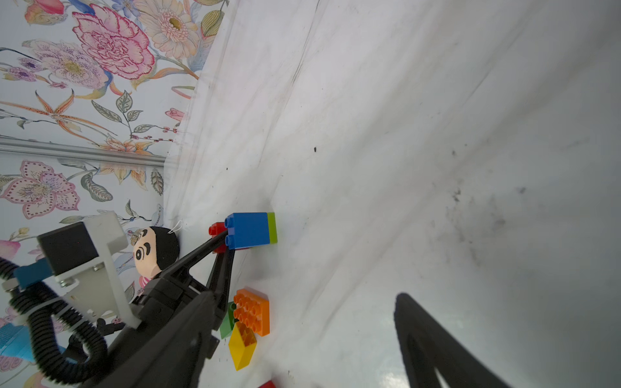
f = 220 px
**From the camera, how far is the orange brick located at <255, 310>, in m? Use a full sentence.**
Relative to the camera, the orange brick located at <255, 310> sits at a depth of 0.232 meters.

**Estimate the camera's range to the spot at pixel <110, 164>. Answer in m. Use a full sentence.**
The spot at pixel <110, 164> appears at a camera distance of 0.770 meters.

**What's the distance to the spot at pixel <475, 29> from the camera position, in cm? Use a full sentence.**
The range from the camera to the spot at pixel <475, 29> is 11.2 centimeters.

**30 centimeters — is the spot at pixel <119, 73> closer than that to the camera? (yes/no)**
No.

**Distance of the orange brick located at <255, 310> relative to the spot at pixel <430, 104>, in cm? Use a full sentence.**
In the real scene, the spot at pixel <430, 104> and the orange brick located at <255, 310> are separated by 23.6 centimeters, point to point.

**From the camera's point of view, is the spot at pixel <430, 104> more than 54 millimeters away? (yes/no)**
Yes.

